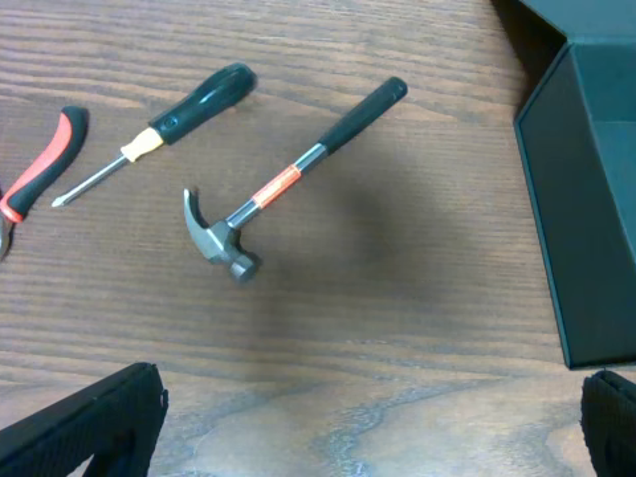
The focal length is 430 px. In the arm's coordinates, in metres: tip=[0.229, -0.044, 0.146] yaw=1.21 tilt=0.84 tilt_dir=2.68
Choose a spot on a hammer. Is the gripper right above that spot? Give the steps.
Hammer: at (215, 237)
Going straight down, the gripper lands at: (341, 402)
Offset right in the image ≈ -0.078 m
Offset up in the image ≈ 0.090 m
Image right, in the arm's axes = (cos(yaw), sin(yaw)) = (cos(1.21), sin(1.21)) = (0.353, 0.936)
Image up, in the arm's axes = (-sin(yaw), cos(yaw)) = (-0.936, 0.353)
Move = offset right × image right + offset up × image up = -0.078 × (0.353, 0.936) + 0.090 × (-0.936, 0.353) = (-0.112, -0.041) m
Goal = tip + move = (0.229, -0.044) + (-0.112, -0.041) = (0.117, -0.085) m
Distance to move = √((-0.112)² + (-0.041)²) = 0.119 m
Lined up (within 0.02 m)? 0.119 ≥ 0.02, so no
